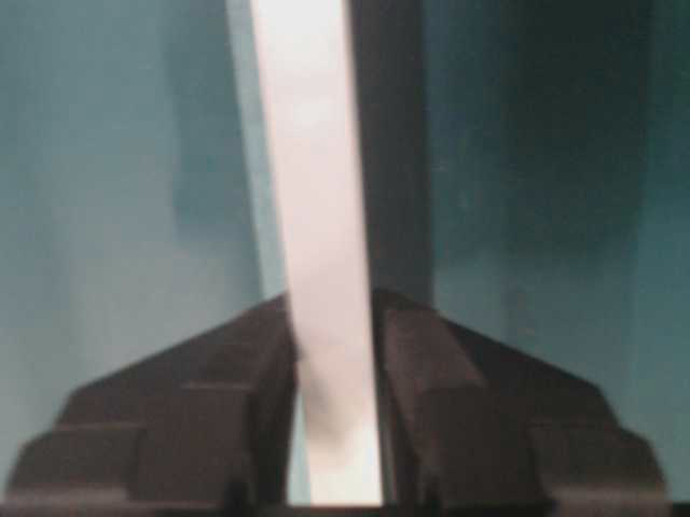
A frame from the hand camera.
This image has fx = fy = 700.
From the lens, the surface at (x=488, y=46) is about 0.160 m away.
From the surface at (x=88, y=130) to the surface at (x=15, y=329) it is 0.060 m.
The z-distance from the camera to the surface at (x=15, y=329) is 0.190 m.
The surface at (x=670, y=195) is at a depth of 0.168 m.
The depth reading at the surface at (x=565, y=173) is 0.169 m.
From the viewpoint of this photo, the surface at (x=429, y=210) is 0.174 m away.
